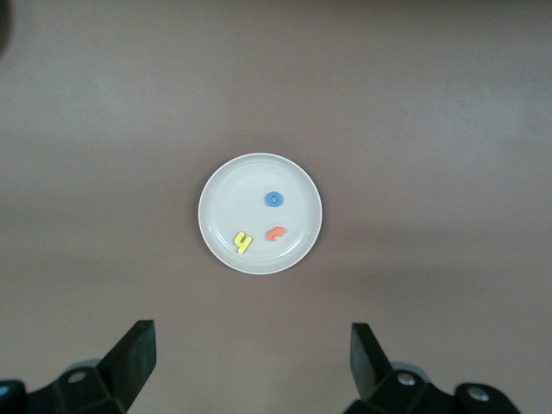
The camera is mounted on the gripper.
Q: I need to know: is the surface at (530, 364) over 30 cm from the camera? Answer yes or no.
A: Yes.
Q: How far does the camera sit from the surface at (216, 324)? Round it.
A: 59 cm.
Q: Report the point-to-point distance between the surface at (134, 158) and the surface at (216, 324). Round it.
A: 32 cm.
Q: For this image, determine the depth of the surface at (253, 307). Round it.
A: 59 cm.
Q: Find the distance between the surface at (42, 267) and the camera. Round it.
A: 56 cm.
Q: what depth is the surface at (198, 182) at
Round it.
A: 55 cm.
Q: If I'm looking through this camera, how far away is the surface at (134, 158)? Round it.
A: 54 cm.
